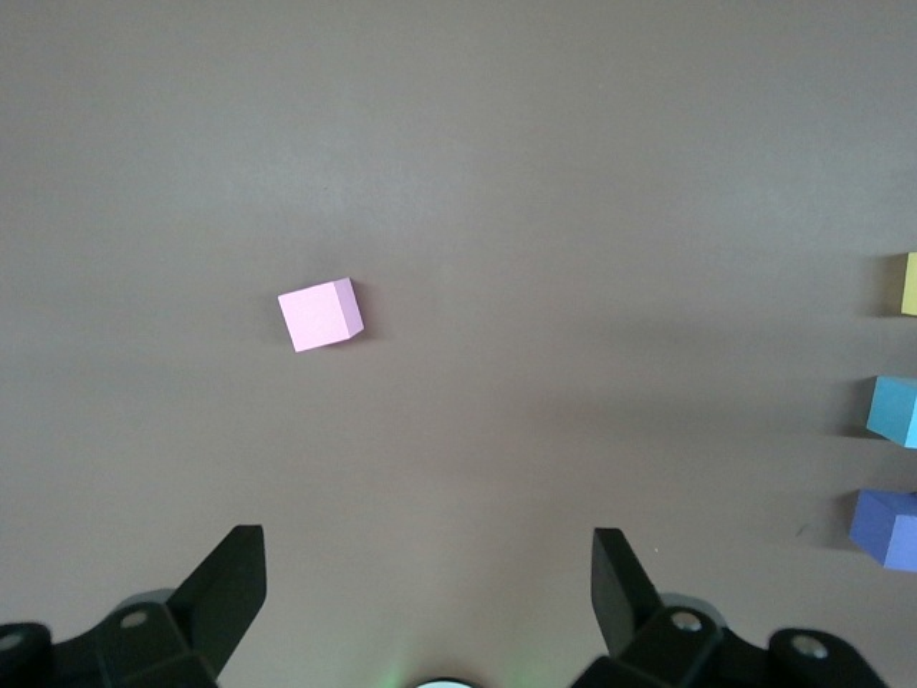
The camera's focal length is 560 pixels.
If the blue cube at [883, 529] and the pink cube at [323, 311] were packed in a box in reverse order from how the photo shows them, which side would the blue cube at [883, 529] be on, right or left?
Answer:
left
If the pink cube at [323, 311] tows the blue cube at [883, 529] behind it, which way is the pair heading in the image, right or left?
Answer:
left
